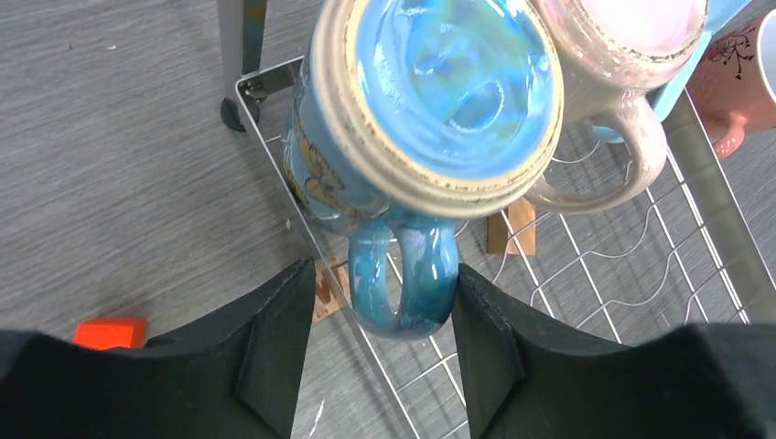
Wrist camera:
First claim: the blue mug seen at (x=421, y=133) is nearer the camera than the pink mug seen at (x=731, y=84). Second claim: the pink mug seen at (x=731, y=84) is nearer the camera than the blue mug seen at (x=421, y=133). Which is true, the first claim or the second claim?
the first claim
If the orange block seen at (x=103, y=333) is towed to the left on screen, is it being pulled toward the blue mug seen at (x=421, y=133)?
no
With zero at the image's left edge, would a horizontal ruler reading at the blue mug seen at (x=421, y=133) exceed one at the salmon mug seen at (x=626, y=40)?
no
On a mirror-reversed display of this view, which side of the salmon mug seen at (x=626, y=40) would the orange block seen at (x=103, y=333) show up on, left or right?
right
